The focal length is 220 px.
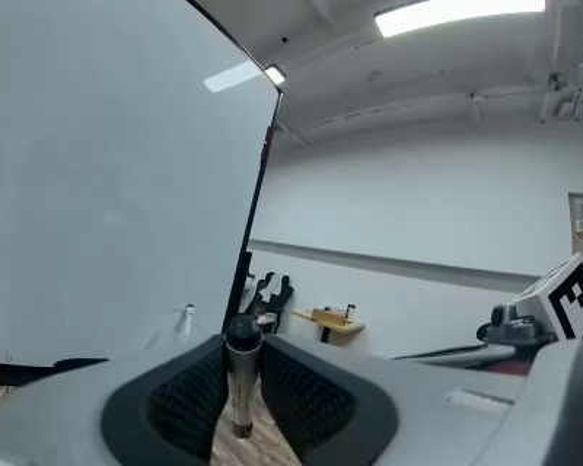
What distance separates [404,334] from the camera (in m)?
2.119

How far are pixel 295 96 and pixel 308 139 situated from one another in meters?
0.743

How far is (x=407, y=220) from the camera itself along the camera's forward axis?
2.378 m

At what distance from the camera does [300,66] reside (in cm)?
211.2

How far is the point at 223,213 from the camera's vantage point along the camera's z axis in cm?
53.9

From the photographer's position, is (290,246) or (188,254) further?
(290,246)

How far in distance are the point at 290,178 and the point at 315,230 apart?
3.267 ft

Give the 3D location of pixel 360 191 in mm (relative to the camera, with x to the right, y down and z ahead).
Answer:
(872, -512, 2754)

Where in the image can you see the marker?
[239,392]

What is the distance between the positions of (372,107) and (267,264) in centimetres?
254.2

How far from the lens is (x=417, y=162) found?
242.5 centimetres

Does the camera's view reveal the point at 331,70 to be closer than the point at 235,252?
No

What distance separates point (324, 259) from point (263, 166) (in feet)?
7.574

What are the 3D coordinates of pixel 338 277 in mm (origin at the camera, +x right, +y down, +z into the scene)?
(578, 533, 2675)

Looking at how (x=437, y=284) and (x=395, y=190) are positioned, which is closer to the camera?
(x=437, y=284)

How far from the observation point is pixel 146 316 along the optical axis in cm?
37.6

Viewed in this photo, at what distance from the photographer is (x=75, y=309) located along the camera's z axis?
25.3 cm

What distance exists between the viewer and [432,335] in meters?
1.975
